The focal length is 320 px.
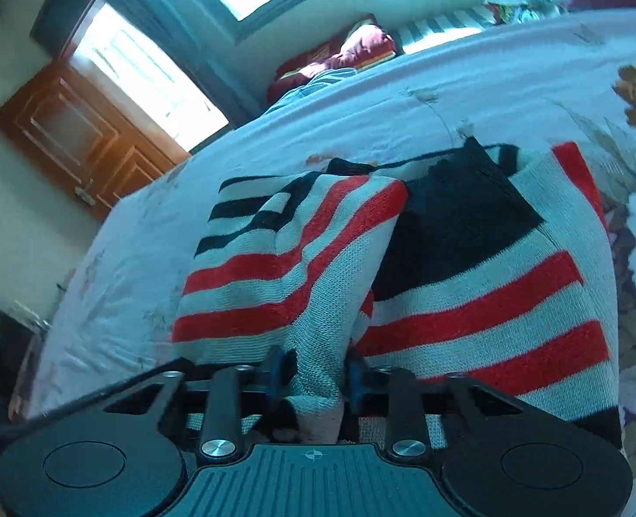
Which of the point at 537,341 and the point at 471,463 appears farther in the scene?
the point at 537,341

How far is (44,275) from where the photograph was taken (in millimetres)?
1575

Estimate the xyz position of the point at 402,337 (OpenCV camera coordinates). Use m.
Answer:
(0.043, 0.040, 0.158)

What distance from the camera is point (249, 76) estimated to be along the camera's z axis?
173.3 centimetres

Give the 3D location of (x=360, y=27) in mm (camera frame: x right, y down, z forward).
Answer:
(197, -1071, 1219)

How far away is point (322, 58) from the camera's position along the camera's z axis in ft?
4.357

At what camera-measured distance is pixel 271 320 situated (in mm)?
159

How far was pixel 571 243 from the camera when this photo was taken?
0.421 feet

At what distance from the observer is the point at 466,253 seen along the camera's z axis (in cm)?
16.4

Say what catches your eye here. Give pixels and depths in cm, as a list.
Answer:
- folded sleeve (288, 258): 19.5 cm
- brown wooden door (83, 140): 179.2 cm
- sweater (466, 288): 15.3 cm
- black panel (453, 218): 18.1 cm

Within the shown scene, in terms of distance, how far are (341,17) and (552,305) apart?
1811 mm

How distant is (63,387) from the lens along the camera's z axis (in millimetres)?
424

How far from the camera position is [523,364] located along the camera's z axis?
4.60 inches

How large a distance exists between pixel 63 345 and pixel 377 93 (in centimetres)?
73.3

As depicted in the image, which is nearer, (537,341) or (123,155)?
(537,341)

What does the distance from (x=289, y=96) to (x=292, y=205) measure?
2.447 feet

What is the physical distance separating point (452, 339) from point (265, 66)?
1.963m

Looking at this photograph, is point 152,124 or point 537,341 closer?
point 537,341
